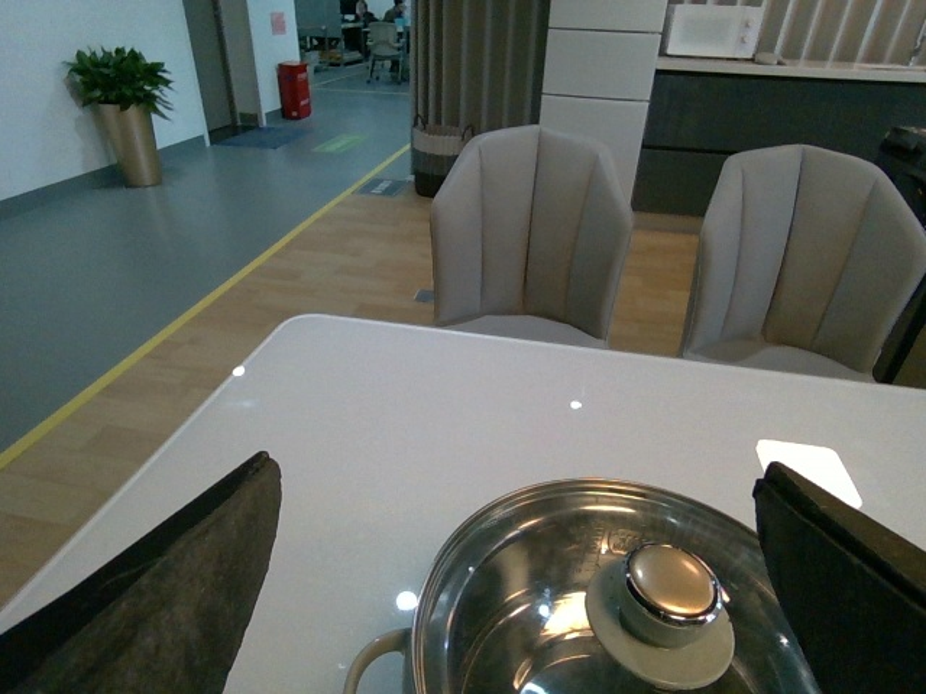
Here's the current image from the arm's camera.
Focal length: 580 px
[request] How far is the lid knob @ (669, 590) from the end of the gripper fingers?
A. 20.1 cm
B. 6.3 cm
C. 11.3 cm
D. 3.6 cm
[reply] A
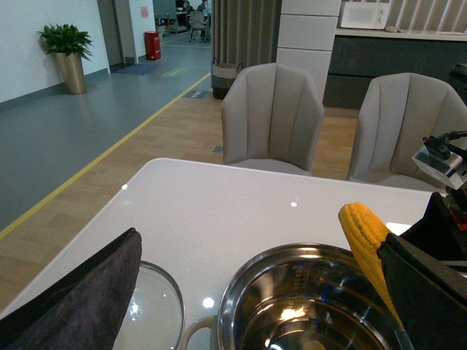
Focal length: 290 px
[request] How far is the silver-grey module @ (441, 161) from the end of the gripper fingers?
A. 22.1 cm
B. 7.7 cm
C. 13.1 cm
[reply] A
